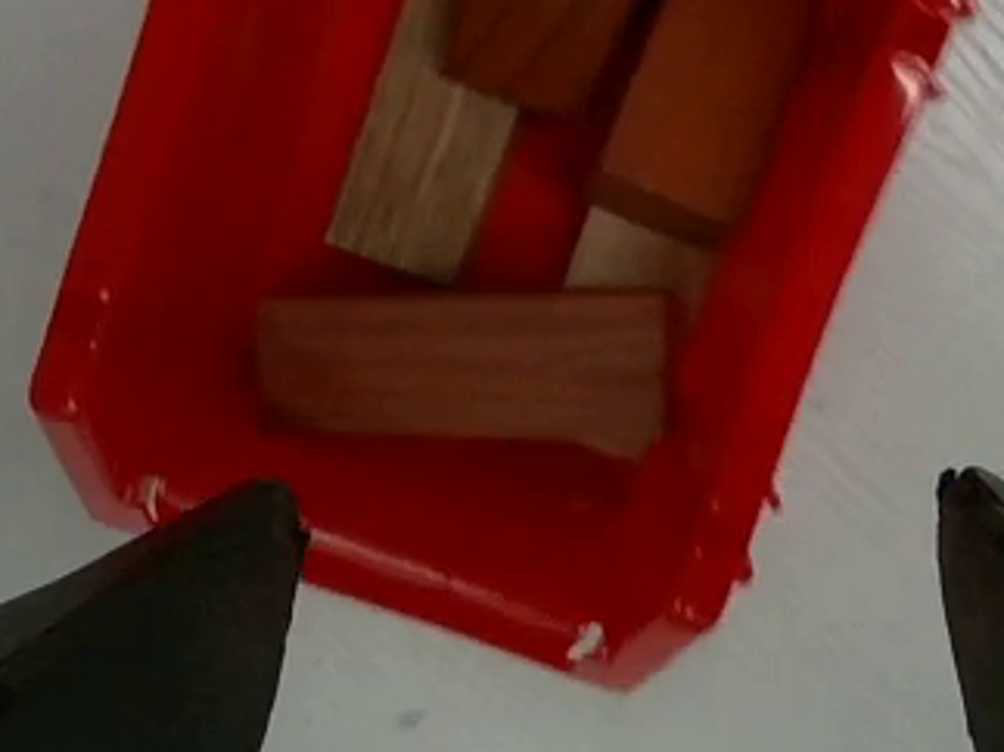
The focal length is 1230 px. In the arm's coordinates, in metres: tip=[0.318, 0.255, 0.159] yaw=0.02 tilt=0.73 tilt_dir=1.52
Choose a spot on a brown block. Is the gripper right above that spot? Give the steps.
Brown block: pixel (551, 368)
Going straight down, the gripper lands at: (603, 352)
Offset right in the image: about -0.011 m
Offset up in the image: about -0.003 m
Image right, in the arm's axes = (cos(yaw), sin(yaw)) = (cos(0.02), sin(0.02)) = (1.000, 0.020)
Image up, in the arm's axes = (-sin(yaw), cos(yaw)) = (-0.020, 1.000)
Move = offset right * image right + offset up * image up = -0.011 * (1.000, 0.020) + (-0.003) * (-0.020, 1.000) = (-0.011, -0.003) m
Target = tip + move = (0.318, 0.255) + (-0.011, -0.003) = (0.307, 0.252) m
Length of the move = sqrt((-0.011)^2 + (-0.003)^2) = 0.011 m
Lined up (within 0.02 m)? 0.011 < 0.02, so yes
